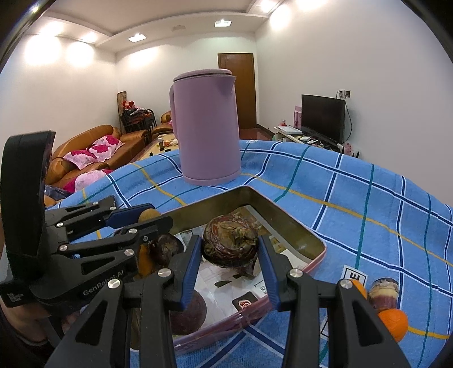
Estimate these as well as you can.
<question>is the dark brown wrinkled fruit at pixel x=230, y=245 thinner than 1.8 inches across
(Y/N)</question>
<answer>Y</answer>
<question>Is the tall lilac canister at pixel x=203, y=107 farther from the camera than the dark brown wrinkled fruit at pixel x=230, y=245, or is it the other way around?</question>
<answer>The tall lilac canister is more distant.</answer>
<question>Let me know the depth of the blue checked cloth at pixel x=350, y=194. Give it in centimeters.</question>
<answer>The blue checked cloth at pixel x=350, y=194 sits about 25.6 centimeters away.</answer>
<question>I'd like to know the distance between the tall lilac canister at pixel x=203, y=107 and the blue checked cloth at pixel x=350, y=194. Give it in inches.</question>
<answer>About 11.9 inches apart.</answer>
